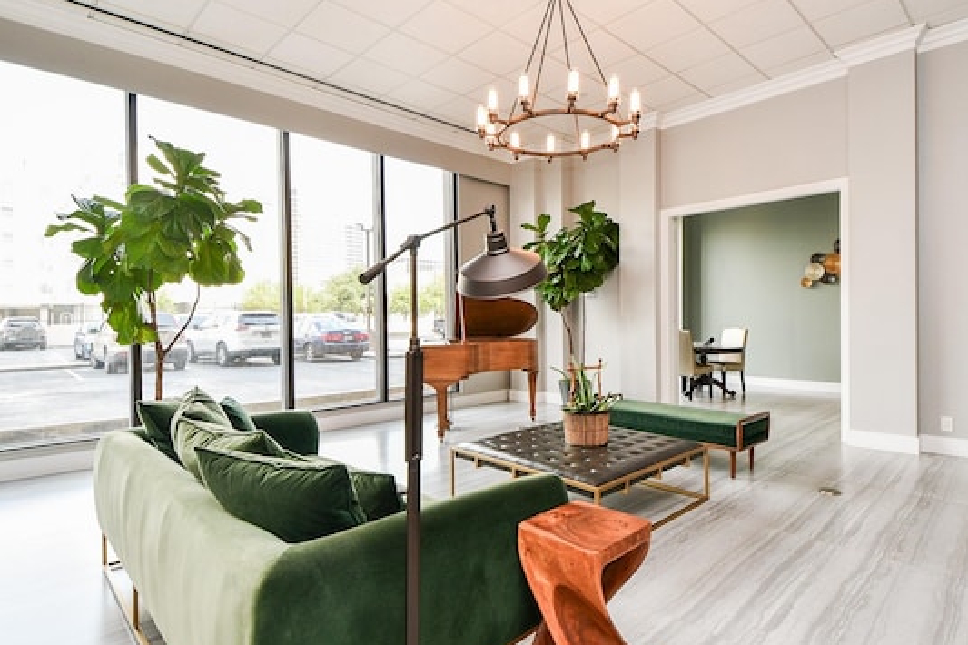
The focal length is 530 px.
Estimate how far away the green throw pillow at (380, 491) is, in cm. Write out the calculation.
Edge pixels: (355, 467), (371, 521)
Actual size ≈ 15.9 cm
Size in the image = √((371 - 355)² + (521 - 467)²) = 56 px
Distance = focal length · actual size / size in the image = 530 · 15.9 / 56 = 150.5 cm
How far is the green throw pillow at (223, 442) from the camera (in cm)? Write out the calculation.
Edge pixels: (174, 434), (284, 456)
Actual size ≈ 35.7 cm
Size in the image = √((284 - 174)² + (456 - 434)²) = 112 px
Distance = focal length · actual size / size in the image = 530 · 35.7 / 112 = 168.9 cm
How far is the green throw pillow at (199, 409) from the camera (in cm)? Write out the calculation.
Edge pixels: (172, 426), (233, 426)
Actual size ≈ 24.1 cm
Size in the image = 233 - 172 = 61 px
Distance = focal length · actual size / size in the image = 530 · 24.1 / 61 = 209.4 cm
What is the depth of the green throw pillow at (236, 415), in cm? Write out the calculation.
Edge pixels: (227, 396), (248, 431)
Actual size ≈ 18.8 cm
Size in the image = √((248 - 227)² + (431 - 396)²) = 41 px
Distance = focal length · actual size / size in the image = 530 · 18.8 / 41 = 243.0 cm
